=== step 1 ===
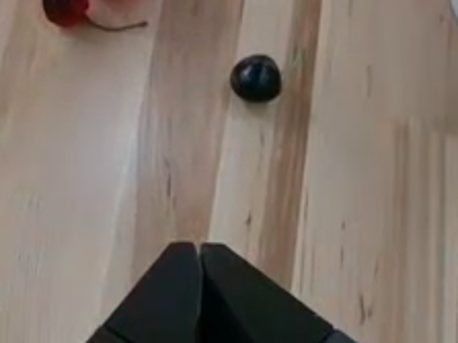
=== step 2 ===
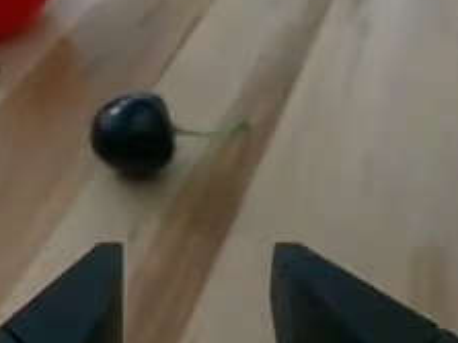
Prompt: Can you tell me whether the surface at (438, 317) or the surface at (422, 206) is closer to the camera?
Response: The surface at (438, 317).

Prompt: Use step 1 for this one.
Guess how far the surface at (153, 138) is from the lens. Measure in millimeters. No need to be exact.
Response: Looks like 327 millimetres.

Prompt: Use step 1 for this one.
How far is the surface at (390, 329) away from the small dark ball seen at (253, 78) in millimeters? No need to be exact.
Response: 139 millimetres or so.

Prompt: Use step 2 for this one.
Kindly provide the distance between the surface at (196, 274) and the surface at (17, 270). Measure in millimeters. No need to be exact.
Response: Around 46 millimetres, point to point.

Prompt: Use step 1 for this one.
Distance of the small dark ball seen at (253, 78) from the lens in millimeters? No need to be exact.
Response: The depth is 333 millimetres.

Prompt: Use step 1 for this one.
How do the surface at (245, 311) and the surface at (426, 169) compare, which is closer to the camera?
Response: That would be the surface at (245, 311).

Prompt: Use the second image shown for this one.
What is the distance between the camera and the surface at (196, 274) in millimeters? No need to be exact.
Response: Looks like 174 millimetres.

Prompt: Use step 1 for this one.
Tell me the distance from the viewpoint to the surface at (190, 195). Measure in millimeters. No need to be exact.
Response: About 324 millimetres from the camera.

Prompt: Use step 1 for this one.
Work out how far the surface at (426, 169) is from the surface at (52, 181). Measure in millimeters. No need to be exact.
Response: Looks like 197 millimetres.

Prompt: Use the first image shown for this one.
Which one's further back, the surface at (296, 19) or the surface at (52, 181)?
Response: The surface at (296, 19) is further.

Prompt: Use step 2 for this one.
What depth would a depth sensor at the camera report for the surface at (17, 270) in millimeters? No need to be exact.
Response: I'd estimate 167 millimetres.

